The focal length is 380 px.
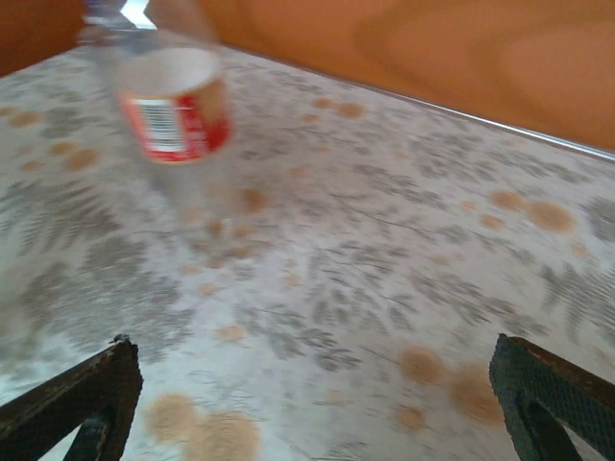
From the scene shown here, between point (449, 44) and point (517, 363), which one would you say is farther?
point (449, 44)

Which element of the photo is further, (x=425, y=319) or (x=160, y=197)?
(x=160, y=197)

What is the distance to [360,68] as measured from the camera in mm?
560

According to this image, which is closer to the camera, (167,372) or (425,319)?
(167,372)

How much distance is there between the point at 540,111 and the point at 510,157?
103 mm

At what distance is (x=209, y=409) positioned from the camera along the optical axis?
0.805 ft

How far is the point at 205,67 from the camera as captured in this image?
207 mm

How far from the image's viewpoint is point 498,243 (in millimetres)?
332

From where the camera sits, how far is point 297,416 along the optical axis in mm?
241

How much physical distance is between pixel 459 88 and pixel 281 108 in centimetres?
24.0

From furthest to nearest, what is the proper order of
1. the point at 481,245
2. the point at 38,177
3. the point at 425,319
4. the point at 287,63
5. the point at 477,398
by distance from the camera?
the point at 287,63 → the point at 38,177 → the point at 481,245 → the point at 425,319 → the point at 477,398

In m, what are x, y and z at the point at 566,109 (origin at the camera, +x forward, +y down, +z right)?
(0.440, -0.149, 0.306)

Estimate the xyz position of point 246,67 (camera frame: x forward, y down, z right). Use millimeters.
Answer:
(574, -256, -96)

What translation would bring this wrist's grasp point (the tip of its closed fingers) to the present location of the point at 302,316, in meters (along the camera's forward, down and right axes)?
(0.194, 0.032, -0.007)

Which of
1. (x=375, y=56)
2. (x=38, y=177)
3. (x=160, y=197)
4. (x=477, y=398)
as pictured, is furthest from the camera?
(x=375, y=56)

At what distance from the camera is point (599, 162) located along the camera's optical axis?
0.403 m

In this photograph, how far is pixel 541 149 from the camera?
421 millimetres

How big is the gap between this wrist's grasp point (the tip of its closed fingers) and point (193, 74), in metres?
0.173

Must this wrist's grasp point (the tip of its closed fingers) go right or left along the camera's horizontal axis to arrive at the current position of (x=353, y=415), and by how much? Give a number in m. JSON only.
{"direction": "right", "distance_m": 0.027}

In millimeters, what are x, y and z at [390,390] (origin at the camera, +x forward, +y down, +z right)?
(251, 105, 55)

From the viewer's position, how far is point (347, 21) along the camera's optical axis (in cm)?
52.8

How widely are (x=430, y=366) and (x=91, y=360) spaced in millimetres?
233

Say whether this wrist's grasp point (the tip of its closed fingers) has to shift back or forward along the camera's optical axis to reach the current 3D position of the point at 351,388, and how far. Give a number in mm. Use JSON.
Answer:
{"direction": "forward", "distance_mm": 156}

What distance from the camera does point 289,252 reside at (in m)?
0.332

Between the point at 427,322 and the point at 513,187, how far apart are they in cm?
19.1

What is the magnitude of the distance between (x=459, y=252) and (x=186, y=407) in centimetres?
24.8

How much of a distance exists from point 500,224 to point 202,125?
278 mm
